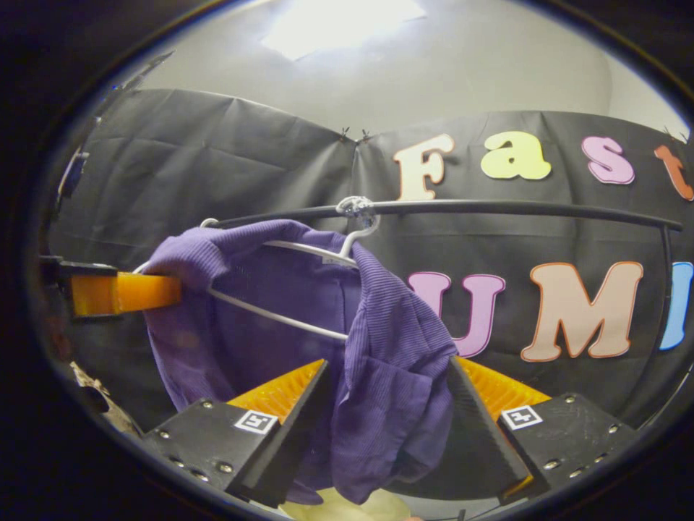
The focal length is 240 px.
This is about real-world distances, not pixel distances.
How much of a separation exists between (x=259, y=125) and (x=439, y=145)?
0.77 metres

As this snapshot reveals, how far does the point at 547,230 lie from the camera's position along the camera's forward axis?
431mm

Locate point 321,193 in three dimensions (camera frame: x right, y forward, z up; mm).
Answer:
(-114, 926, 315)

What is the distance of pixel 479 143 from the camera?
0.64 m

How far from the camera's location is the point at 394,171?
0.90m

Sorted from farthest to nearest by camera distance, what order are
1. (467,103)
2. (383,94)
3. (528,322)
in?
(383,94) → (467,103) → (528,322)

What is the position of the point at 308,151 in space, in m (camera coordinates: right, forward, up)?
(-0.195, 0.934, 0.555)

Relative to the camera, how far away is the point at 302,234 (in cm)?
26.2

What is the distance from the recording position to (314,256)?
25.5 centimetres

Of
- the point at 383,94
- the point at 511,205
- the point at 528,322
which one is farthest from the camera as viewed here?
the point at 383,94

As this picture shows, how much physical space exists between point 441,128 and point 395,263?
0.70 metres

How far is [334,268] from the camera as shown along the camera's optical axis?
0.26m

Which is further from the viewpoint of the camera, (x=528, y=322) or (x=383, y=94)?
(x=383, y=94)

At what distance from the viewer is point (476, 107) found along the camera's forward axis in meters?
0.71

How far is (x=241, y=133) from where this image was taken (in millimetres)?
742

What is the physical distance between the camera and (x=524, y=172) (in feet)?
1.66

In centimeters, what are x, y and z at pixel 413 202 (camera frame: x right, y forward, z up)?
(7.6, 25.5, 7.7)

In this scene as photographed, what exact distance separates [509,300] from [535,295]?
74mm

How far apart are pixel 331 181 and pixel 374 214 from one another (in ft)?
2.56

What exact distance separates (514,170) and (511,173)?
0.02m

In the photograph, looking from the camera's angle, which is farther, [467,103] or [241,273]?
[467,103]

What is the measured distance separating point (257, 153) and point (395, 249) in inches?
27.30

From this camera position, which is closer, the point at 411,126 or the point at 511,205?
the point at 511,205
